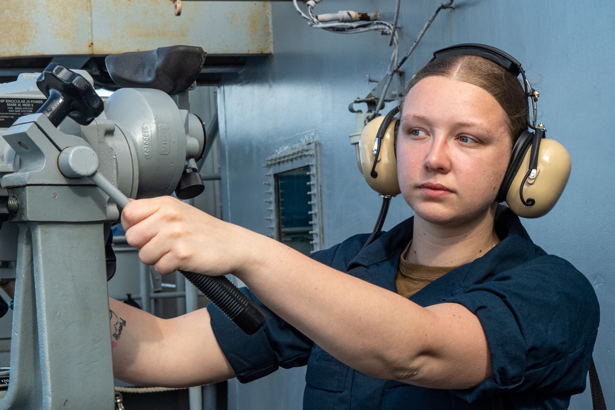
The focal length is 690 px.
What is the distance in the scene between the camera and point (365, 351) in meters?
0.86

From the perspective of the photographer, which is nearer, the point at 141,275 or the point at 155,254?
the point at 155,254

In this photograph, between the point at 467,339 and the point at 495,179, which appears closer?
the point at 467,339

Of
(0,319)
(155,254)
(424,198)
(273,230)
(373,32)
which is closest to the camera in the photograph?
(155,254)

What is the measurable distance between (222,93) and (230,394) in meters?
1.84

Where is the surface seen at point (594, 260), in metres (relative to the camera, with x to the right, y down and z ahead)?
(0.59, 0.11, 1.42)

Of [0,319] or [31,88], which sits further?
[0,319]

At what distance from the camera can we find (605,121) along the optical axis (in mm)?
1383

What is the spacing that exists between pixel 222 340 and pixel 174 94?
1.67 ft

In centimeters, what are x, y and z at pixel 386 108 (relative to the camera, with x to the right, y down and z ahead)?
(25, -30, 218)

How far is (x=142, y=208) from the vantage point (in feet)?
2.49

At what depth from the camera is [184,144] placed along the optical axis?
97cm

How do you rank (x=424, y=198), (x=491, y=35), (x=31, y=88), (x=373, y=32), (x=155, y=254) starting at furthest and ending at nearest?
(x=373, y=32) > (x=491, y=35) > (x=424, y=198) > (x=31, y=88) > (x=155, y=254)

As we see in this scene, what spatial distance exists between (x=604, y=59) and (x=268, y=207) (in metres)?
2.24

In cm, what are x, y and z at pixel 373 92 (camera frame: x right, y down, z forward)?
(20, -34, 211)

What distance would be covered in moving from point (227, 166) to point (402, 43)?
7.27 feet

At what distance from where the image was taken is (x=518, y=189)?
1.17 m

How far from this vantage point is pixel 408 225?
1.42 m

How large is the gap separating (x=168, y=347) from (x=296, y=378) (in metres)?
1.91

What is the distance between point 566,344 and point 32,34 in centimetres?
271

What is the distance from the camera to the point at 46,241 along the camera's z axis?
0.81 m

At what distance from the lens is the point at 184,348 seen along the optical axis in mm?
1275

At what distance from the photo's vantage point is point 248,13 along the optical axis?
129 inches
